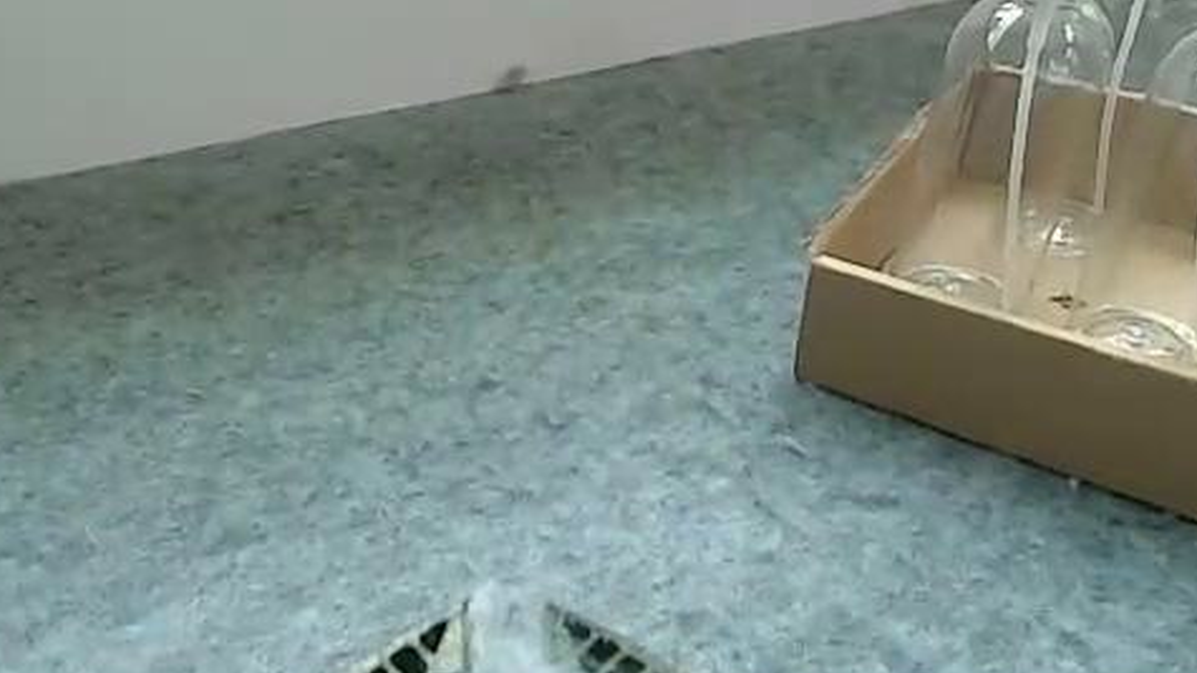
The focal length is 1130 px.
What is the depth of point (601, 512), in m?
0.290
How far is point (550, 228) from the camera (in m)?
0.396
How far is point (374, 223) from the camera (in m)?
0.401
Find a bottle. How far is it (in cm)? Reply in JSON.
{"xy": [1029, 51], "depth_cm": 29.2}
